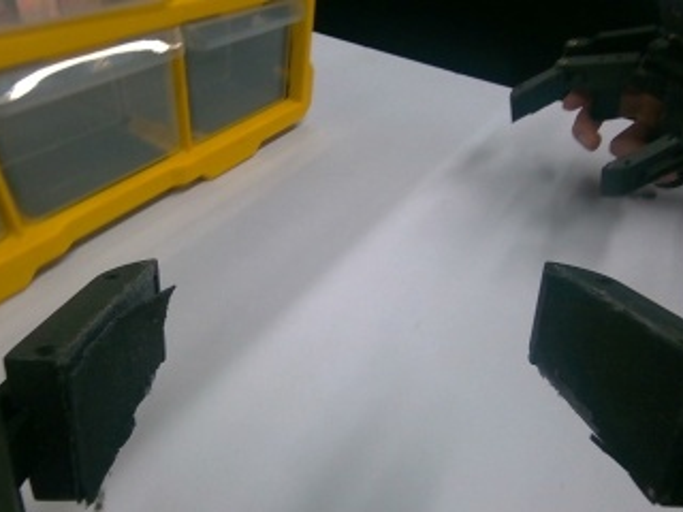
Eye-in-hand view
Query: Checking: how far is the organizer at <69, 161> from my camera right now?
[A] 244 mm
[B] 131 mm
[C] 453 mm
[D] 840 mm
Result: [A] 244 mm
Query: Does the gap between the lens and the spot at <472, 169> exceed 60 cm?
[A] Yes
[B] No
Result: [B] No
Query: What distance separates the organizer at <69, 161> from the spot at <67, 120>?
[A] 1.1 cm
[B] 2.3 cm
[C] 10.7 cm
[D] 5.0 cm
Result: [B] 2.3 cm
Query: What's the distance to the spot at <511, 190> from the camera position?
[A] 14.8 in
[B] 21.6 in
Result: [A] 14.8 in
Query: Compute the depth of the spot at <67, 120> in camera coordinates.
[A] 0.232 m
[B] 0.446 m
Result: [A] 0.232 m
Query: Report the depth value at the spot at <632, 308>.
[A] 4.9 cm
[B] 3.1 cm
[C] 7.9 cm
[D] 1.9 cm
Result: [C] 7.9 cm
